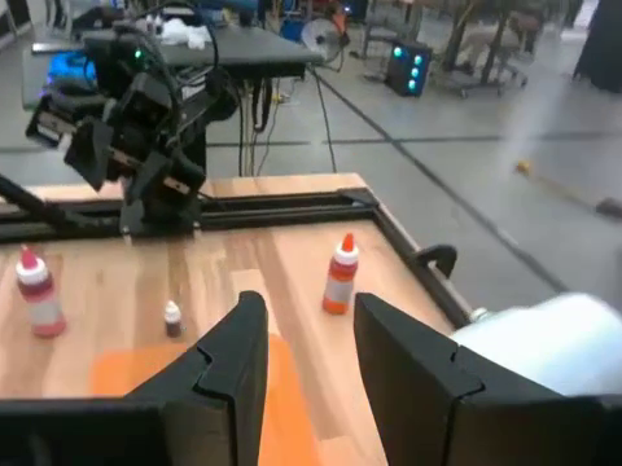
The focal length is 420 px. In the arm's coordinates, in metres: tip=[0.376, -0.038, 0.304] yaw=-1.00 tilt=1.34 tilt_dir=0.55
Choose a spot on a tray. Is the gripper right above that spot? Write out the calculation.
Tray: pixel (288, 412)
Going straight down, the gripper lands: below the picture
Error right in the picture ~ 0.042 m
Error up in the picture ~ 0.173 m
Picture right, in the arm's axes = (cos(yaw), sin(yaw)) = (cos(-1.00), sin(-1.00)) = (0.540, -0.841)
Picture up, in the arm's axes = (-sin(yaw), cos(yaw)) = (0.841, 0.540)
Move = error right * picture right + error up * picture up = 0.042 * (0.540, -0.841) + 0.173 * (0.841, 0.540) = (0.168, 0.058) m
Goal = tip + move = (0.376, -0.038) + (0.168, 0.058) = (0.544, 0.020) m
Distance to move = sqrt(0.168**2 + 0.058**2) = 0.178 m
Lined up (within 0.02 m)? 0.178 >= 0.02, so no
